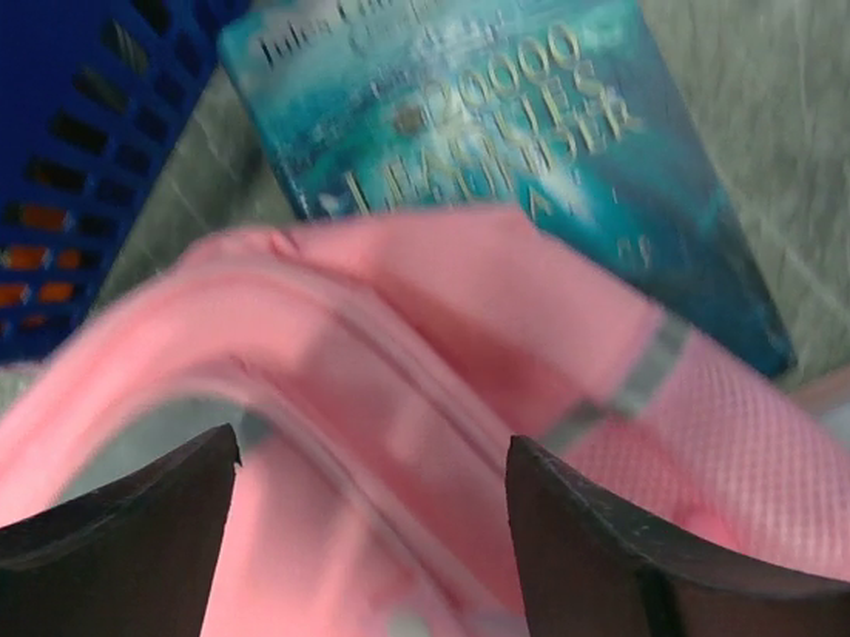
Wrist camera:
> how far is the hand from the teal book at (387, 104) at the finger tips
About 5.9 in.
